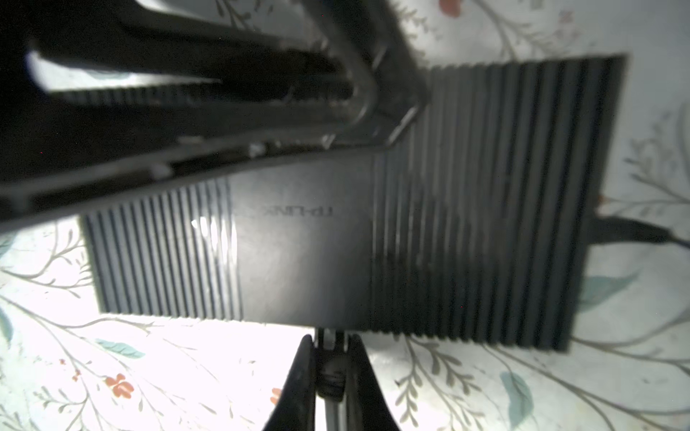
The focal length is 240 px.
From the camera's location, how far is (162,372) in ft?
0.39

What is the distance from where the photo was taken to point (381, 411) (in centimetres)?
6.2

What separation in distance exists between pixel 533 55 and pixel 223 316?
4.86 inches

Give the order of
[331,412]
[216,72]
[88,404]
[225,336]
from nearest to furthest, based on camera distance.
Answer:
[216,72]
[331,412]
[225,336]
[88,404]

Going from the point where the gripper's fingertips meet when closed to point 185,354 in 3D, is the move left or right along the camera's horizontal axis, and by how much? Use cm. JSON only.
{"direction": "left", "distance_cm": 6.8}

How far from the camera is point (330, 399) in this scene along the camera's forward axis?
8.4cm

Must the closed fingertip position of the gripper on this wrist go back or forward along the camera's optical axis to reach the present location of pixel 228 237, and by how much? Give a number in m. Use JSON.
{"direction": "back", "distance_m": 0.019}

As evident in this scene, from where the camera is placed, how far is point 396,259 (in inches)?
2.66

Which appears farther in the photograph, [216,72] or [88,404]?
[88,404]

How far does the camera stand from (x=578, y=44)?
70 mm

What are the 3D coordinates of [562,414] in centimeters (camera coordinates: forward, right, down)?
(9.3, 8.9, 7.4)

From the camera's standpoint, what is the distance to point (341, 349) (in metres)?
0.09

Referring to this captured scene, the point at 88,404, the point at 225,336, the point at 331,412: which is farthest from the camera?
the point at 88,404

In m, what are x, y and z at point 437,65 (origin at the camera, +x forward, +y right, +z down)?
(0.076, 0.033, -0.043)

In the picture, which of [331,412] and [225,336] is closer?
[331,412]

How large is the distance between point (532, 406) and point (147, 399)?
6.93 inches

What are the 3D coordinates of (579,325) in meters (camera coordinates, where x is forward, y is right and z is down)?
(0.086, 0.088, 0.038)

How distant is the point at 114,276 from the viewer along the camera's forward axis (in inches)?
3.29

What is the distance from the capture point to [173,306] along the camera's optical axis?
3.25 inches

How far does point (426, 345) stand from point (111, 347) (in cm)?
14.9

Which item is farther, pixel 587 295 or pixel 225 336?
pixel 225 336

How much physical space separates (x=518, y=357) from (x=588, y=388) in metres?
0.03

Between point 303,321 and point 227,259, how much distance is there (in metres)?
0.03

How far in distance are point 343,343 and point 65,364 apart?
0.15m

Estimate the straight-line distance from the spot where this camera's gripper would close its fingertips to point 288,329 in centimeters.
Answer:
2.0

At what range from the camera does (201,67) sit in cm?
6.4

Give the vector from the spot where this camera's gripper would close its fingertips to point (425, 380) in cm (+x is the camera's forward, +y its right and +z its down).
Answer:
(0.4, 3.9, 1.5)
